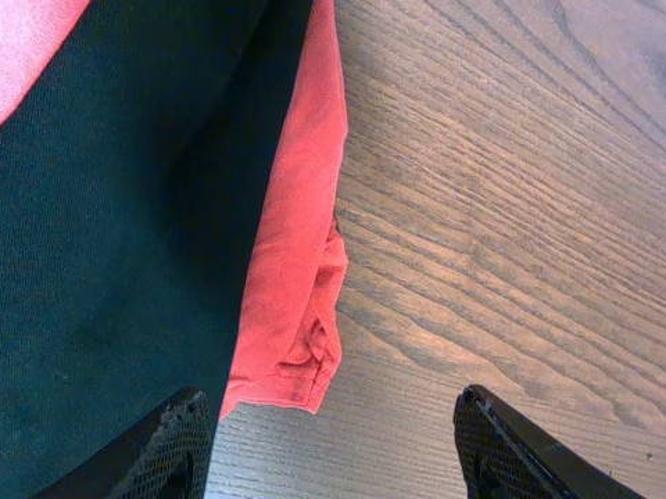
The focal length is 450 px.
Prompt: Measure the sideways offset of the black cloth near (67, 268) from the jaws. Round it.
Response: 10 centimetres left, more or less.

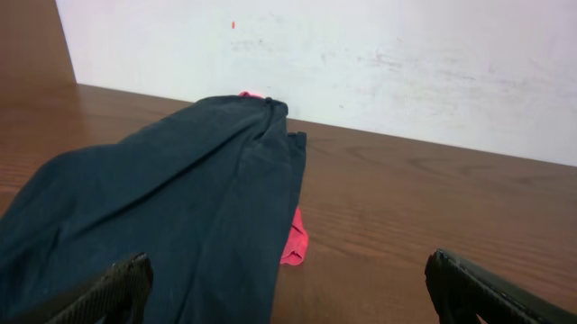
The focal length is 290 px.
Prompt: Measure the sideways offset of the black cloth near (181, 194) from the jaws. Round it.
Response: 12 centimetres left, more or less.

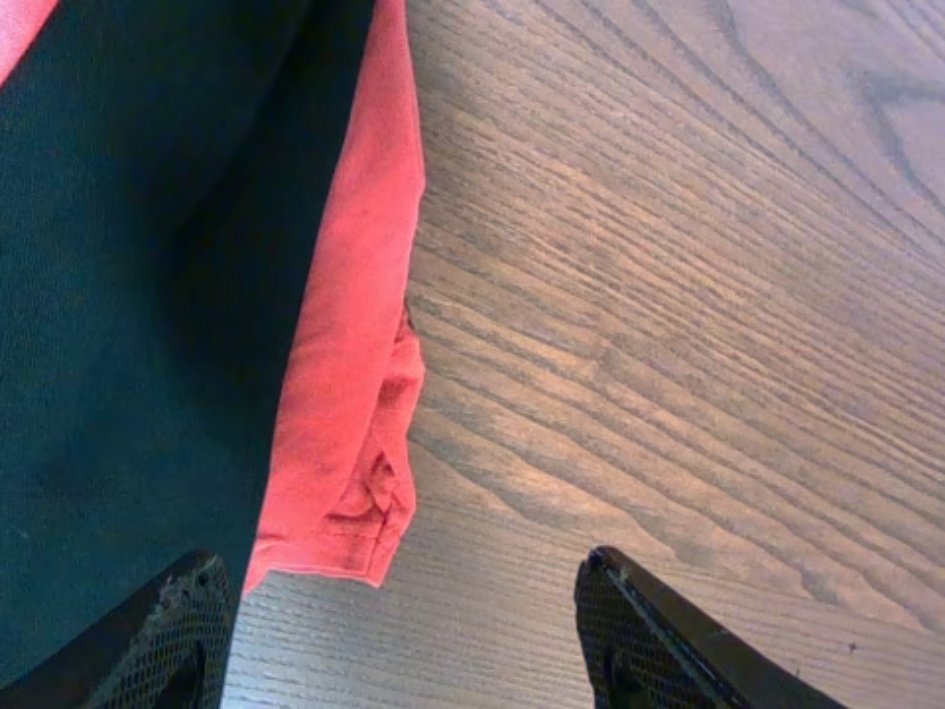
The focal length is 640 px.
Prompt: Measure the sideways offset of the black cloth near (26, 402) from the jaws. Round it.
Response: 10 centimetres left, more or less.

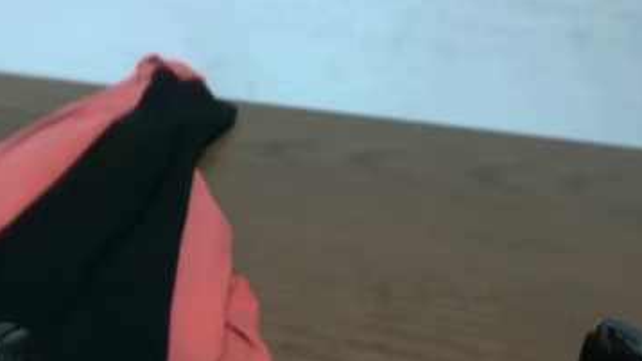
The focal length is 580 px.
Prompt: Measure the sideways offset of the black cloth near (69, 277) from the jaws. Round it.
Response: 13 centimetres left, more or less.

